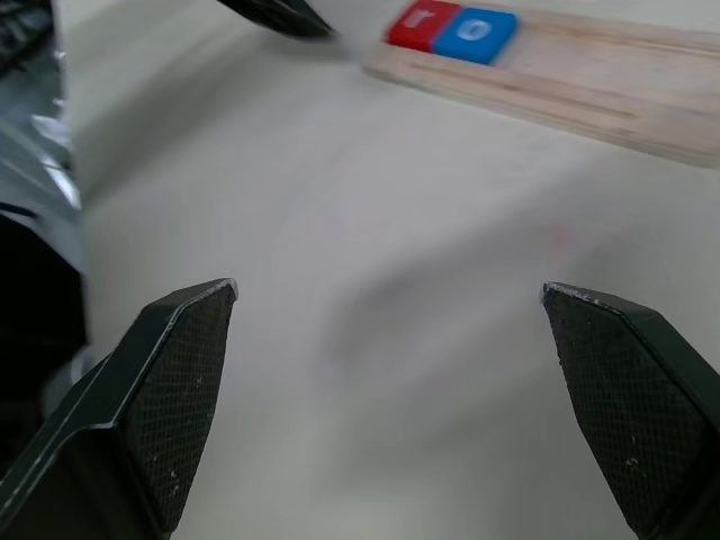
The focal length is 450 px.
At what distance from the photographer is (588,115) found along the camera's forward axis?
0.568 feet

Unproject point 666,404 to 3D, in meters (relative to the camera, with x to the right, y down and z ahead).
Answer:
(0.044, 0.019, 0.062)

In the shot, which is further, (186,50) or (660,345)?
(186,50)

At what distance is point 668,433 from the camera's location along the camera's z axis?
0.062 metres

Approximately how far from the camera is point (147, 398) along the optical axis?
0.061 m

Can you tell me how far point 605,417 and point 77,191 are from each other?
31.4 centimetres

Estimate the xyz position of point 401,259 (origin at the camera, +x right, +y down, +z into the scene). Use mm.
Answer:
(18, -4, 168)

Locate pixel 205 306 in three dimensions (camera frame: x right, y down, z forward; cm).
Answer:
(-2.8, 0.7, 8.4)

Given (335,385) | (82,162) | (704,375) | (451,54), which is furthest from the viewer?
(82,162)

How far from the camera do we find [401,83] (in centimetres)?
21.6

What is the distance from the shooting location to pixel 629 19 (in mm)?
188

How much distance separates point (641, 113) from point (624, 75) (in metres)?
0.021

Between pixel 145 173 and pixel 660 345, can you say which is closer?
pixel 660 345

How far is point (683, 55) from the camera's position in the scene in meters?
0.171

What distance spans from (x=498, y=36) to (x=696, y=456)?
7.94 inches

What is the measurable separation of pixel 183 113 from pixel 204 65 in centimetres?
4.4

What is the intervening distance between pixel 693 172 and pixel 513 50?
98 millimetres

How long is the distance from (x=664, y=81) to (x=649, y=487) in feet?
0.541

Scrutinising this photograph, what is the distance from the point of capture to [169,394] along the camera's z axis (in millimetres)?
67

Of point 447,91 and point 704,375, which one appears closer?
point 704,375

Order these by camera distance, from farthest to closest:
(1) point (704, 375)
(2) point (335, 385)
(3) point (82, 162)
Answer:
(3) point (82, 162) → (2) point (335, 385) → (1) point (704, 375)

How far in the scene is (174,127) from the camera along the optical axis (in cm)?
27.3

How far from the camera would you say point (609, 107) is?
0.563 feet
